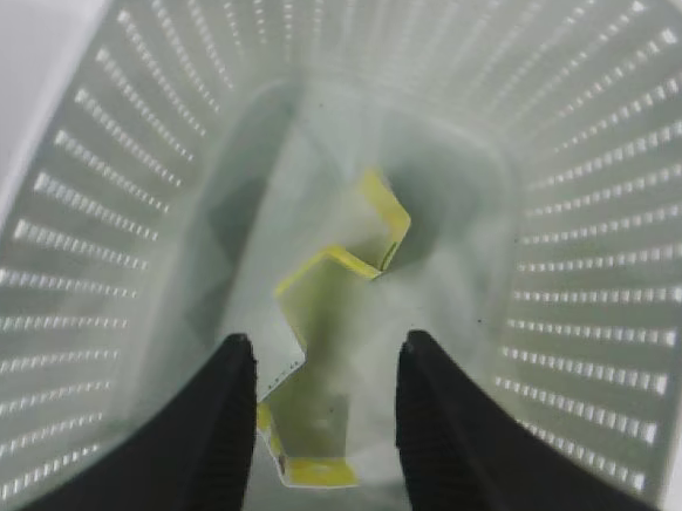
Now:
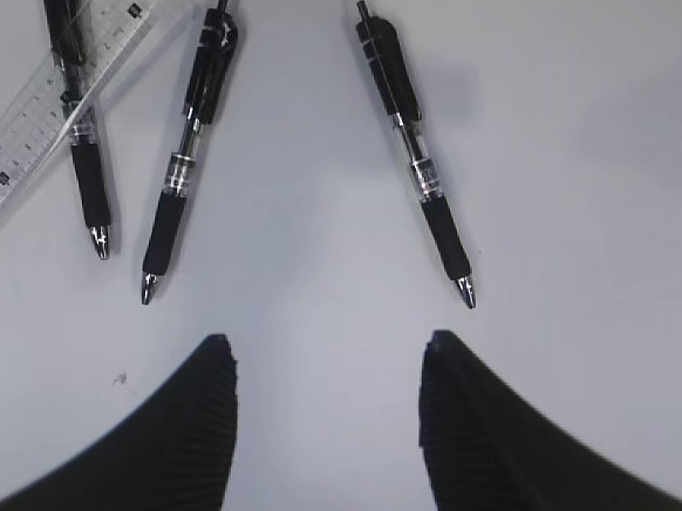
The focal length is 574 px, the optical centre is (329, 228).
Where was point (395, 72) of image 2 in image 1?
out of view
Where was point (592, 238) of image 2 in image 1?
out of view
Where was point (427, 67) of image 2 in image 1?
out of view
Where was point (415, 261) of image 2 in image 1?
out of view
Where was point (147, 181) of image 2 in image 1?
out of view
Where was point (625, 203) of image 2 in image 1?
out of view
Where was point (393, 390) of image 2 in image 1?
out of view
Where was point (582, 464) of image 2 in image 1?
on the gripper
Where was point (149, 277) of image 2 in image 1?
out of view
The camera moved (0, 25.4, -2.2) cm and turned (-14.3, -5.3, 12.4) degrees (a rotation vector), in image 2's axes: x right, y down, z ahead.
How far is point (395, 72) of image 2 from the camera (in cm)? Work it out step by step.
In image 1: out of view, so can't triangulate
Depth ~ 25.4 cm
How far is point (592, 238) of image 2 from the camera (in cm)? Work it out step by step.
In image 1: out of view, so can't triangulate
Depth ~ 26.8 cm
